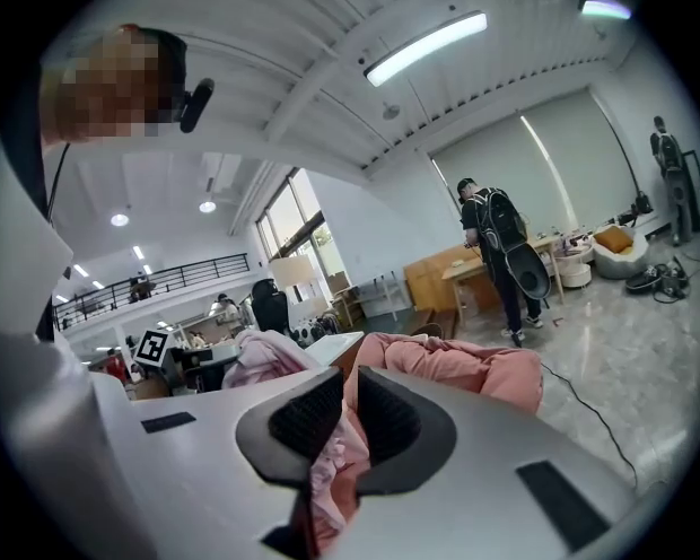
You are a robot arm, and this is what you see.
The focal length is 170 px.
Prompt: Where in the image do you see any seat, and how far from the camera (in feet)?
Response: <461, 370>, 1 ft

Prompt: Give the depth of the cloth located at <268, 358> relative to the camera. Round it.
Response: Depth: 1 ft.

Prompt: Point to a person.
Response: <499, 256>

